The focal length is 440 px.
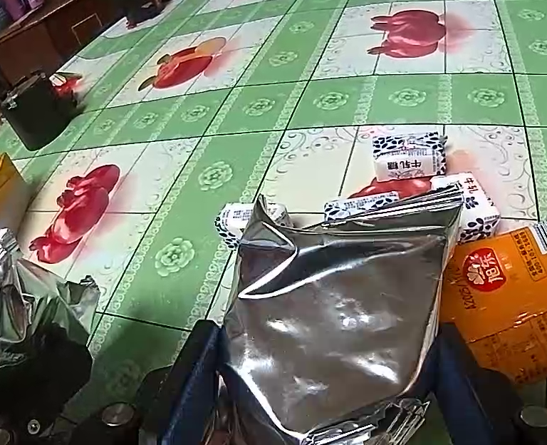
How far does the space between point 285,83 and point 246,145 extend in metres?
0.07

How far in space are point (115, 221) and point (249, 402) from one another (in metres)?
0.18

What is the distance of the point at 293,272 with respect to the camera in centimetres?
11.7

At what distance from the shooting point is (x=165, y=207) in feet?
0.82

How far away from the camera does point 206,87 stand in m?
0.34

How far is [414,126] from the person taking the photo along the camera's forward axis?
230mm

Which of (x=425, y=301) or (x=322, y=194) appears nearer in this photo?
(x=425, y=301)

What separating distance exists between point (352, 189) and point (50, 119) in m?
0.31

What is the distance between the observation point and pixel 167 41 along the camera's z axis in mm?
450

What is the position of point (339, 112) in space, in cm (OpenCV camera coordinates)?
(3.9, -6.7, 25.8)

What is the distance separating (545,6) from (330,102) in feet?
0.72

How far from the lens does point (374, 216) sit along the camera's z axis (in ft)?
0.41

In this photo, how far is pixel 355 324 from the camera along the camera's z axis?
0.349 feet

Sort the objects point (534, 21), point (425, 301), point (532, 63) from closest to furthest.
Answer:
point (425, 301), point (532, 63), point (534, 21)

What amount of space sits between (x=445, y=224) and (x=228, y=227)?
10.4 cm

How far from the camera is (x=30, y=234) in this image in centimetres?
28.1

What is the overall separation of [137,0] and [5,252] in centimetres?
54.3

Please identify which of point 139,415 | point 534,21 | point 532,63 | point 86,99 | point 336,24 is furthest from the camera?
point 86,99

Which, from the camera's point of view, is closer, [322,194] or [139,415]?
[139,415]

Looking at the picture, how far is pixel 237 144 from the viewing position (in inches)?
10.58

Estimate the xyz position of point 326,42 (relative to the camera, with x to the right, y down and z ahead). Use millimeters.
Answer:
(41, -146, 333)

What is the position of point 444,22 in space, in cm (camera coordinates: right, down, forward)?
(13.4, -16.1, 30.5)

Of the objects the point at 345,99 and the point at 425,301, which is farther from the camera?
the point at 345,99
